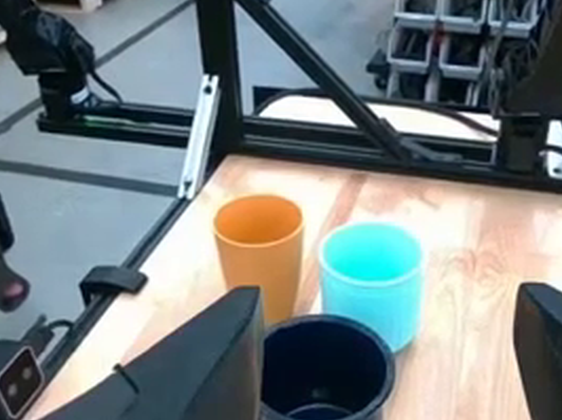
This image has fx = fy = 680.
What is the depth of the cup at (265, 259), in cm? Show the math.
Real size: about 6.5 cm
Endpoints: (221, 263), (301, 256)
Size in pixels = sqrt((301 - 221)^2 + (263 - 256)^2) = 80 px
Depth = focal length * real size / size in pixels = 680 * 6.5 / 80 = 55.2 cm
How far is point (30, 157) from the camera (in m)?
2.653
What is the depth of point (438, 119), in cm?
92.6
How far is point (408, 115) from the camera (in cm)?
93.4
